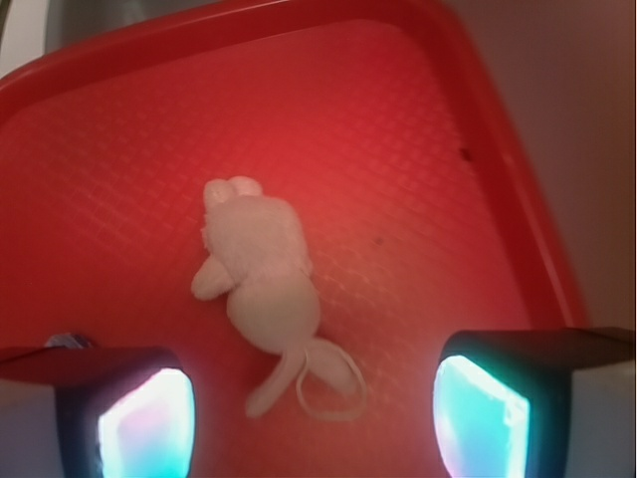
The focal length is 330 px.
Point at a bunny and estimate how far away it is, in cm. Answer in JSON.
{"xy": [260, 268], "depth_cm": 12.2}
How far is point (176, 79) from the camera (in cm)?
17.9
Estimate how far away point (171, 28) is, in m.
0.173
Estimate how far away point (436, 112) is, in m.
0.174
